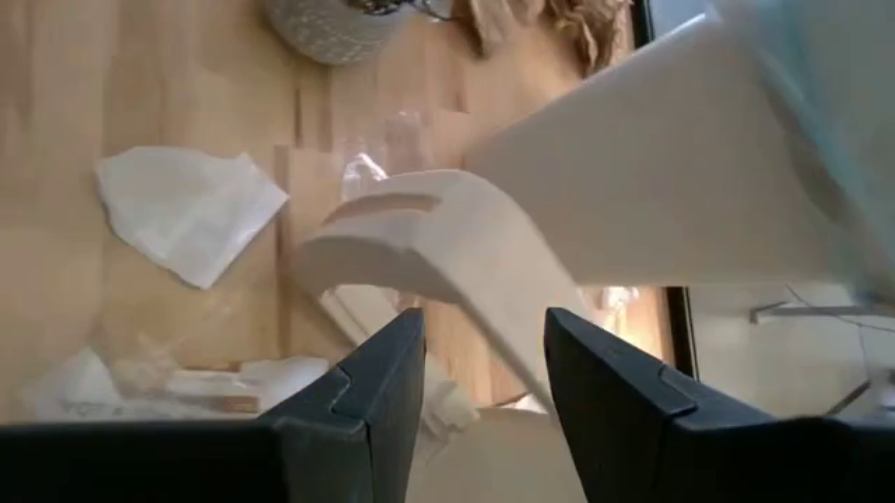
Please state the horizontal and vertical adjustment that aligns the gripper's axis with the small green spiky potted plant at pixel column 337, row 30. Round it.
To line the gripper up with the small green spiky potted plant at pixel column 337, row 30 in its own frame, it should move 8 centimeters to the left and 9 centimeters up.

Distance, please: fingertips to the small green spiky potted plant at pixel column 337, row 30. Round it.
The gap between the jaw tips and the small green spiky potted plant at pixel column 337, row 30 is about 24 centimeters.

